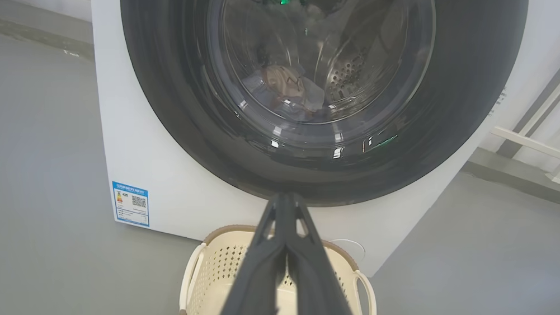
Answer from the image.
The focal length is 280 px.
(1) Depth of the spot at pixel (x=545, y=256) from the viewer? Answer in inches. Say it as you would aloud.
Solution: thirty-four inches
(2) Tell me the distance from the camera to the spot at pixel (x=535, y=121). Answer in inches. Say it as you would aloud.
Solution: forty-six inches
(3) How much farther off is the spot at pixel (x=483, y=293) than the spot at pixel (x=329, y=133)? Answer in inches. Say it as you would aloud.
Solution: ten inches
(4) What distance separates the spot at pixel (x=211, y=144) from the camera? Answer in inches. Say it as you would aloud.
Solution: sixteen inches
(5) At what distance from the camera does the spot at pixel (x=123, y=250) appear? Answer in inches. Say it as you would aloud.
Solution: twenty-one inches
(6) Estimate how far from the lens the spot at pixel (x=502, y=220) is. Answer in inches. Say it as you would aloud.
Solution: thirty-nine inches
